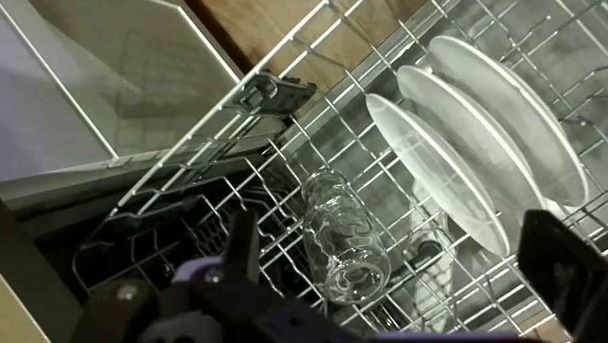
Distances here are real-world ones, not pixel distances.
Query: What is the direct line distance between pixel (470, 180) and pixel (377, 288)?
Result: I'd say 23.9 cm.
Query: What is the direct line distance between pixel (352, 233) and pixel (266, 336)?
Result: I'd say 52.1 cm.
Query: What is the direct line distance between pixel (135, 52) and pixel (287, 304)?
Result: I'd say 75.4 cm.
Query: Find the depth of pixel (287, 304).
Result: I'd estimate 9.6 cm.
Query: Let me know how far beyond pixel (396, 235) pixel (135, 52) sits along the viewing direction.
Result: Just about 17.4 cm.
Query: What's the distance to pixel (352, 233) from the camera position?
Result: Estimated at 60.2 cm.
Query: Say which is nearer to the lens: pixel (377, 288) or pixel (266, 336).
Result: Pixel (266, 336), I think.
